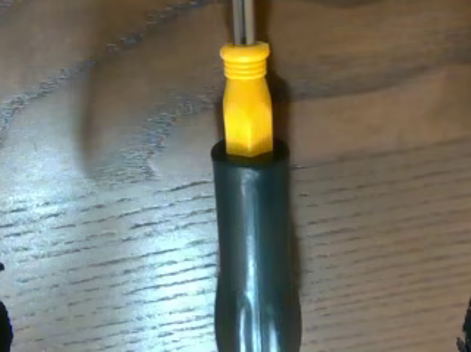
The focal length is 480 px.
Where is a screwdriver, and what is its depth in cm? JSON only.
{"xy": [257, 311], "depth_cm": 11.9}
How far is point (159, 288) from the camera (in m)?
0.14
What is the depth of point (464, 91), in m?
0.12
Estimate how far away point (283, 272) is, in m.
0.12
